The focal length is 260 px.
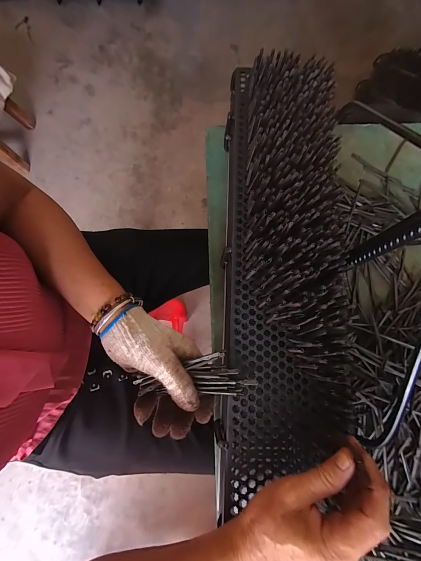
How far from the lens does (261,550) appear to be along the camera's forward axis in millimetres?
200

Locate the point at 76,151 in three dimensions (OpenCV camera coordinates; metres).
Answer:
(-0.619, -0.595, 1.188)

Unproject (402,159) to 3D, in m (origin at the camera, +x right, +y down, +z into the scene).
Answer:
(0.344, -0.217, 0.460)

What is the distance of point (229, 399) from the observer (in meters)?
0.28

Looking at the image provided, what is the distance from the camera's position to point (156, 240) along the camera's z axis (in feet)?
1.66

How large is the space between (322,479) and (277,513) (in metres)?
0.04

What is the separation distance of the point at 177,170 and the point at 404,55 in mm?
999

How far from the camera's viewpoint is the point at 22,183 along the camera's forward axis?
305 mm

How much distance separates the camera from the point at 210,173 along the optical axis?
44.4 cm

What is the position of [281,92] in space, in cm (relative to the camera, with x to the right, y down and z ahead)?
(9.4, -24.8, 34.1)

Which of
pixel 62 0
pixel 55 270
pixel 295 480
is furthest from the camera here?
pixel 62 0

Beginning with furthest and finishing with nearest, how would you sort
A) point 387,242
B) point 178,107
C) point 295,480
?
point 178,107 > point 387,242 > point 295,480

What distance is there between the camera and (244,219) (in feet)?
1.09

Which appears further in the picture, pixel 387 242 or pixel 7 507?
pixel 7 507

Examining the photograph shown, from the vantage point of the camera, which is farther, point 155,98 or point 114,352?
point 155,98

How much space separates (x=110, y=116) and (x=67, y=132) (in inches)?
8.72

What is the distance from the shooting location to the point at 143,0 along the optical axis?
4.932ft

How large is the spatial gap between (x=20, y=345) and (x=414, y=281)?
528 millimetres

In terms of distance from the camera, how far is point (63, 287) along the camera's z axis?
0.957 ft

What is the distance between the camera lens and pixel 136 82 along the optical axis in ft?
4.10

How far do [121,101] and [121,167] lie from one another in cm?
39.2

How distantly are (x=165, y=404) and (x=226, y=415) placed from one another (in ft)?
0.22

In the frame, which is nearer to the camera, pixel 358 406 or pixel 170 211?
pixel 358 406
